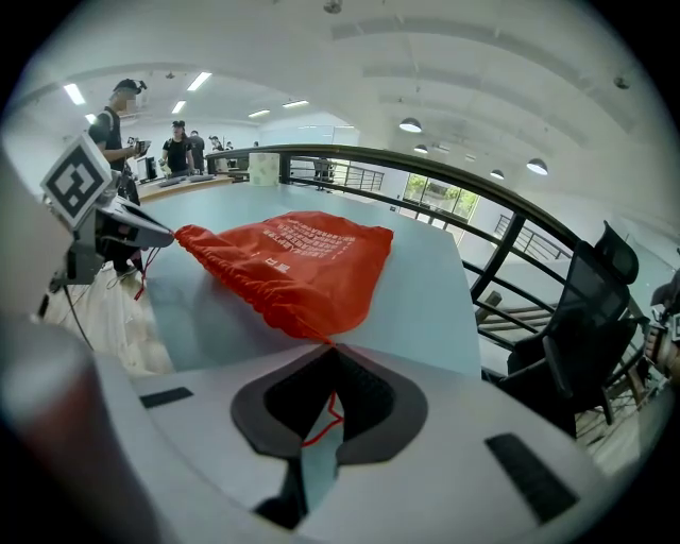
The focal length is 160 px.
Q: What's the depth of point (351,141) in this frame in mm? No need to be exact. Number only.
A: 4423
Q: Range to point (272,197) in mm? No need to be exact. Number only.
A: 594
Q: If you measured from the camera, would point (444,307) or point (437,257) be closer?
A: point (444,307)
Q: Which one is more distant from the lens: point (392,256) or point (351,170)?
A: point (351,170)
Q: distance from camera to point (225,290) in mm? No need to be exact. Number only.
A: 172
